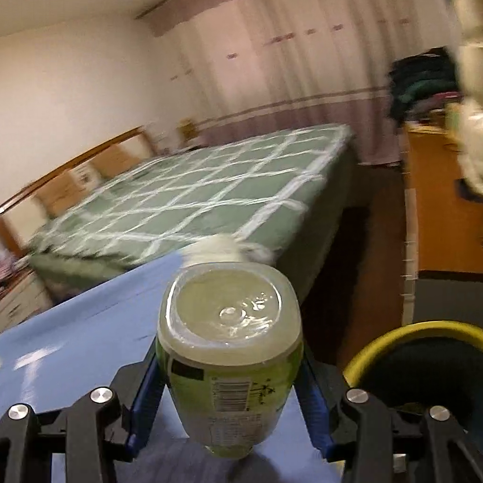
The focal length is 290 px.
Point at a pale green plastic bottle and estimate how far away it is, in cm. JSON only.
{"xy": [231, 361], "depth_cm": 7.9}
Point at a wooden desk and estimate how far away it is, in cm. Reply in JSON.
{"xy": [447, 215], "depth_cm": 62.2}
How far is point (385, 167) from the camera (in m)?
2.410
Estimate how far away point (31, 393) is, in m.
0.339
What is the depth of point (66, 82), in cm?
209.5
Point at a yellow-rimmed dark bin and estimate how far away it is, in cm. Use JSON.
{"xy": [447, 385], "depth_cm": 27.7}
